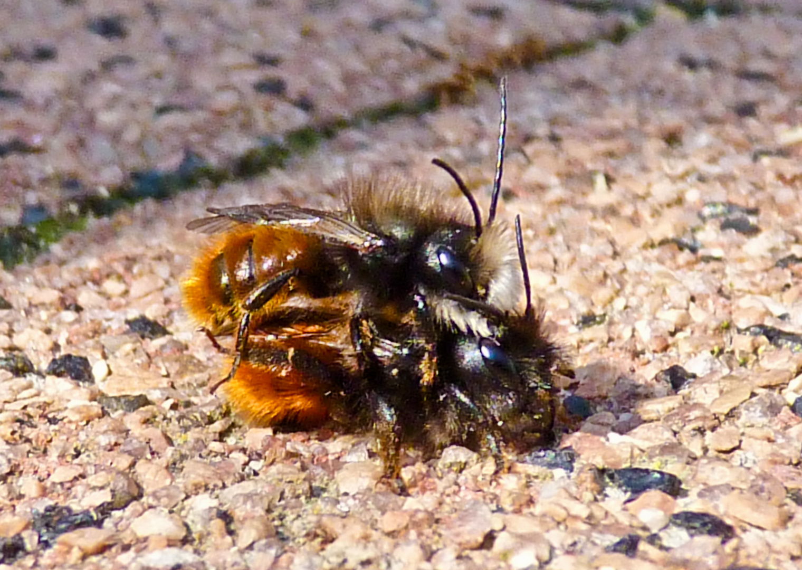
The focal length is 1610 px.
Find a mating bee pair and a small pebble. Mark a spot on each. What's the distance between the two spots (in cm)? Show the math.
Mating bee pair: pixel (379, 318), depth ≈ 6.3 cm
Small pebble: pixel (159, 525), depth ≈ 5.7 cm
Gap across the image ≈ 1.1 cm
Depth gap = 6.3 - 5.7 = 0.6 cm
Distance = sqrt(gap across the image^2 + depth gap^2) = sqrt(1.1^2 + 0.6^2) = 1.3 cm
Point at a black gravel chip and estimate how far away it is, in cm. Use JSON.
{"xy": [644, 480], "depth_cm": 5.9}
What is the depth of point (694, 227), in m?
0.08
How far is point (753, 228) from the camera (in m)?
0.08
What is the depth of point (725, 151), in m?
0.08
